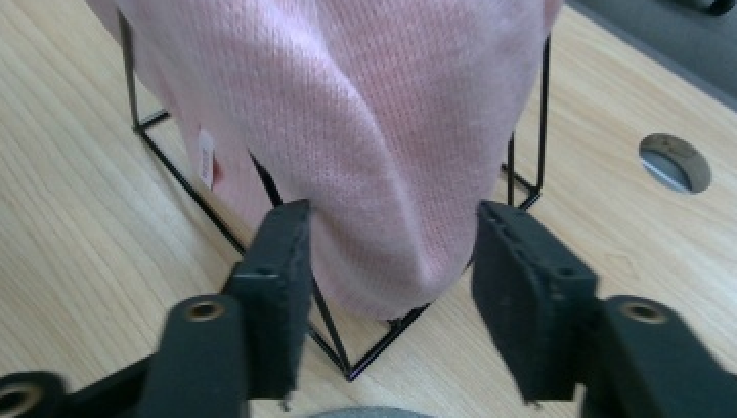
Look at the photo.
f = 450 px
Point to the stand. column 373, row 355
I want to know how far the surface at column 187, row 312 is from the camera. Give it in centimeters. 6.6
